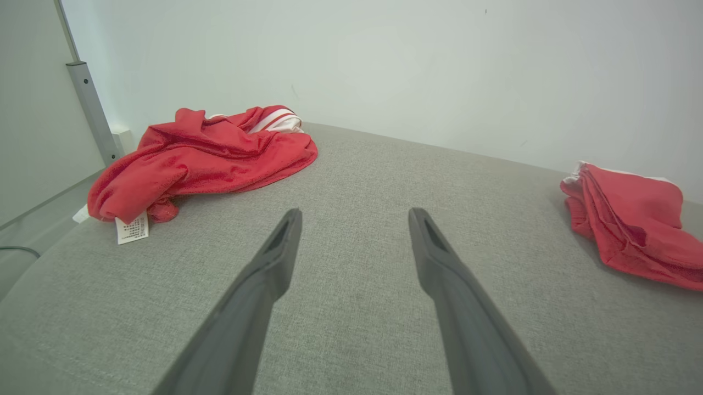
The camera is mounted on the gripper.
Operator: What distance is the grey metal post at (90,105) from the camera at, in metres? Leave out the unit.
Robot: 0.704
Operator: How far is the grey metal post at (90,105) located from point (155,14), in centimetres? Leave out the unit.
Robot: 31.0
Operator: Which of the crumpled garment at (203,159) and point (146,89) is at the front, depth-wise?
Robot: crumpled garment at (203,159)
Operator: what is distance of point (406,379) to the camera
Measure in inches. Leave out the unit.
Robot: 7.3
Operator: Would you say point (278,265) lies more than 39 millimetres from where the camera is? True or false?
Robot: true
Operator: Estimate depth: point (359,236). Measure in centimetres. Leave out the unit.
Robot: 27.0
